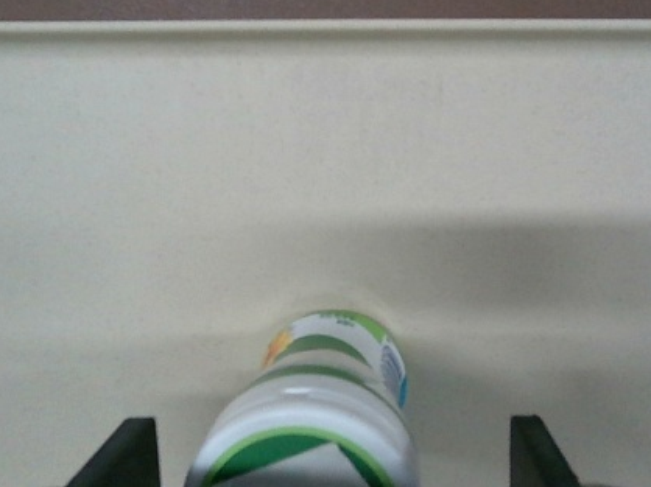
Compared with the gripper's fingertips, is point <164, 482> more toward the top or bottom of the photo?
Point <164, 482> is nearer the bottom of the photo than the gripper's fingertips.
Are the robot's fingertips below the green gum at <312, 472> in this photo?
No.
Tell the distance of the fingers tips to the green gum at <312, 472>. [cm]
That's about 2.5 cm.
